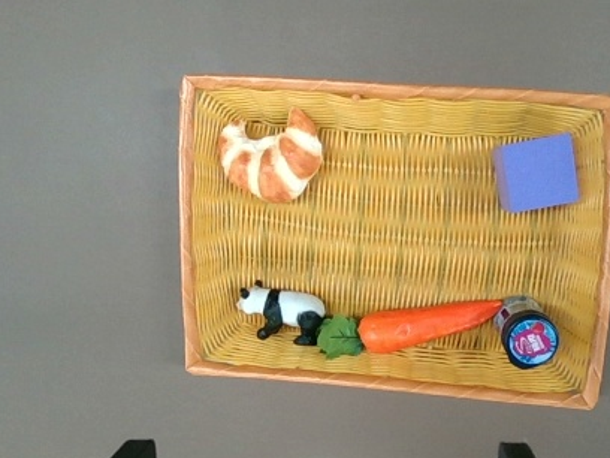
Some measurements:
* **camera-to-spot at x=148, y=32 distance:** 61.9 cm
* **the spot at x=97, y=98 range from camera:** 63.4 cm
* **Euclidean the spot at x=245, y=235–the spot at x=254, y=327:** 9.5 cm
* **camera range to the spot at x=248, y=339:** 59.9 cm
